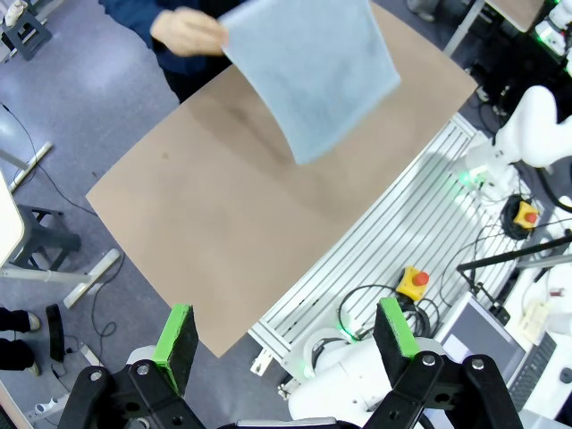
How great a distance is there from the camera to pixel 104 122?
6.135 feet

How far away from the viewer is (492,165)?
0.889 m

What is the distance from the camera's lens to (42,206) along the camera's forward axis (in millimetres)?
1754

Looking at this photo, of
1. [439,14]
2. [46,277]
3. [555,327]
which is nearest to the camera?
[555,327]

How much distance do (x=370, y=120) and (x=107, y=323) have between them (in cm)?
174.7

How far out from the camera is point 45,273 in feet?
3.893

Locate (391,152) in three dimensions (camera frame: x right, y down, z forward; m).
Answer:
(0.297, -0.191, 0.866)

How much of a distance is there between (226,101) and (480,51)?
2.278m

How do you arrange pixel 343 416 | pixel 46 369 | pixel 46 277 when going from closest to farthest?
1. pixel 343 416
2. pixel 46 277
3. pixel 46 369

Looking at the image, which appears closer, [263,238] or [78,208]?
[263,238]

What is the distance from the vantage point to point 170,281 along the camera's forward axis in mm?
787

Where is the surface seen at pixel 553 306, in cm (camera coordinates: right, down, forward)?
(91.9, 29.3, 80.7)

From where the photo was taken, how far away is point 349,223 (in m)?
0.822

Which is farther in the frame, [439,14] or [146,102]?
[439,14]

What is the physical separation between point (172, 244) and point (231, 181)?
0.226m

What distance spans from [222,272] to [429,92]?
82.8 cm

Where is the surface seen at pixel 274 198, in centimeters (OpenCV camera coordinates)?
(-2.7, -5.6, 83.4)

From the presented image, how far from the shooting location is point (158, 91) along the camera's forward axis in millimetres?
1911

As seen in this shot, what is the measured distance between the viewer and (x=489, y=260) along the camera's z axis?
71.3cm

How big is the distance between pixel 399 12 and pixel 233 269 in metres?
2.402

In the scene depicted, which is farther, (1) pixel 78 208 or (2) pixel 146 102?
(2) pixel 146 102

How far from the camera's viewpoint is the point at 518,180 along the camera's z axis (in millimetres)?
954

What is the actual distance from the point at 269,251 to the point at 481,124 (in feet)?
6.255
